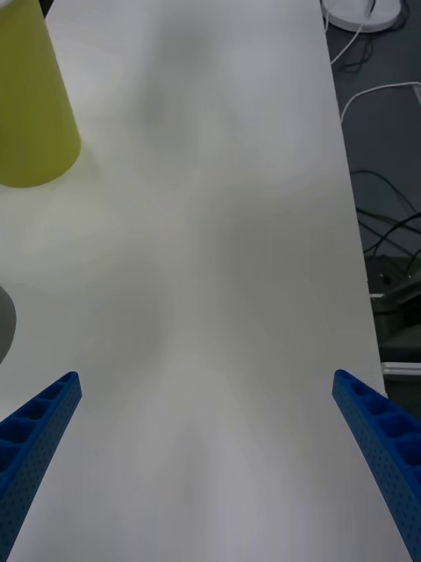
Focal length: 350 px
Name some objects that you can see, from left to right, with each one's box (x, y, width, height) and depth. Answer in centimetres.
- yellow-green cup: [0, 0, 81, 187]; 47.2 cm
- black cable: [336, 0, 74, 74]; 187.2 cm
- black cable: [350, 169, 67, 44]; 147.0 cm
- black cable: [356, 206, 65, 28]; 140.8 cm

